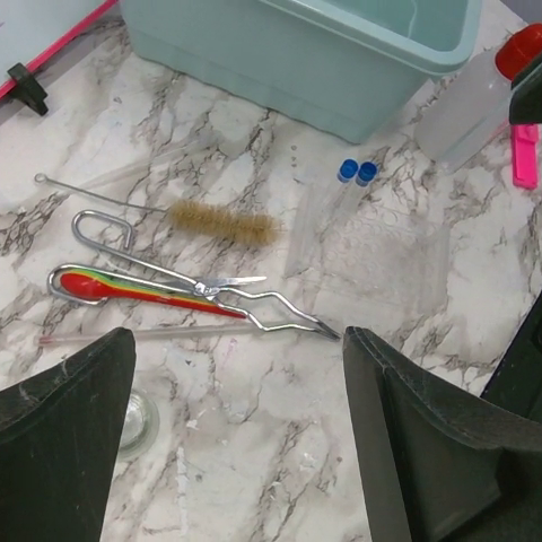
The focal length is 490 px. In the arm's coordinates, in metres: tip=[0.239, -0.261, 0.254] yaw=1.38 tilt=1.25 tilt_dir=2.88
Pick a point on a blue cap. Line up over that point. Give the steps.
Blue cap: at (349, 168)
Spot straight below the gripper: (183, 415)
Gap right in the picture: about 0.110 m
Gap up in the picture: about 0.178 m
Picture right, in the arm's axes = (cos(yaw), sin(yaw)) = (cos(1.38), sin(1.38)) = (0.190, 0.982)
Picture up, in the arm's axes = (-sin(yaw), cos(yaw)) = (-0.982, 0.190)
Move = gap right * picture right + gap up * picture up = 0.110 * (0.190, 0.982) + 0.178 * (-0.982, 0.190) = (-0.154, 0.142) m
New position = tip + move = (0.239, -0.261) + (-0.154, 0.142) = (0.085, -0.119) m
Distance to move = sqrt((-0.154)^2 + 0.142^2) = 0.209 m
Lined up to begin with (within 0.02 m)? 0.209 >= 0.02, so no
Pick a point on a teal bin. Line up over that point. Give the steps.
Teal bin: at (329, 61)
Spot straight below the gripper: (183, 415)
Gap right in the picture: about 0.088 m
Gap up in the picture: about 0.255 m
Picture right, in the arm's axes = (cos(yaw), sin(yaw)) = (cos(1.38), sin(1.38)) = (0.190, 0.982)
Picture up, in the arm's axes = (-sin(yaw), cos(yaw)) = (-0.982, 0.190)
Move = gap right * picture right + gap up * picture up = 0.088 * (0.190, 0.982) + 0.255 * (-0.982, 0.190) = (-0.234, 0.135) m
New position = tip + move = (0.239, -0.261) + (-0.234, 0.135) = (0.005, -0.126) m
Distance to move = sqrt((-0.234)^2 + 0.135^2) = 0.270 m
Lined up to begin with (within 0.02 m)? 0.270 >= 0.02, so no
